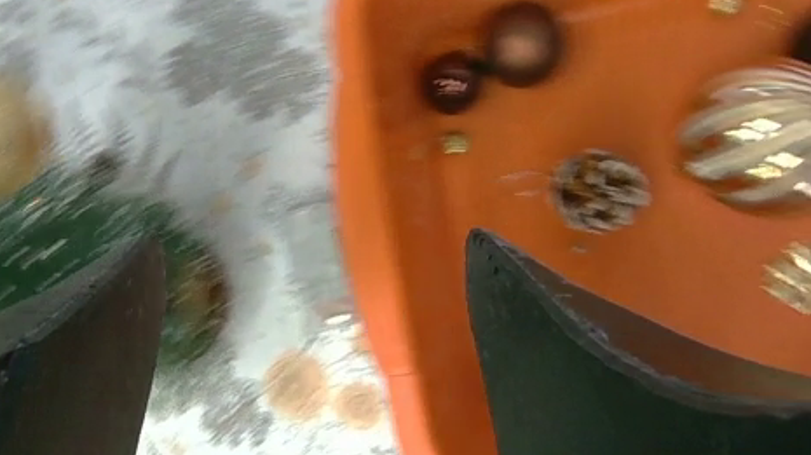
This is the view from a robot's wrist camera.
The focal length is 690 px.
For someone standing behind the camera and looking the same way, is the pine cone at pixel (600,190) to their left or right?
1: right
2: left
1
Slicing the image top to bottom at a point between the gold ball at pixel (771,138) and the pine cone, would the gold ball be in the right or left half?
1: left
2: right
2
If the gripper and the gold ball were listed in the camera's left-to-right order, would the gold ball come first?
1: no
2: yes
1
